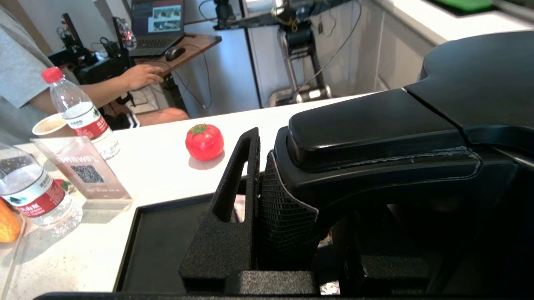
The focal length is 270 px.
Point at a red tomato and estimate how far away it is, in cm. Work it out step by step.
Position in the image: (204, 141)
Edge pixels: (185, 142), (223, 142)
Size in pixels = 223 - 185 = 38 px
Actual size ≈ 7.4 cm
Distance = focal length * actual size / size in pixels = 270 * 7.4 / 38 = 52.6 cm
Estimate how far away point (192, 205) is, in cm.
47.6
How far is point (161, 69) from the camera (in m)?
1.120
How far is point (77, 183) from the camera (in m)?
0.489
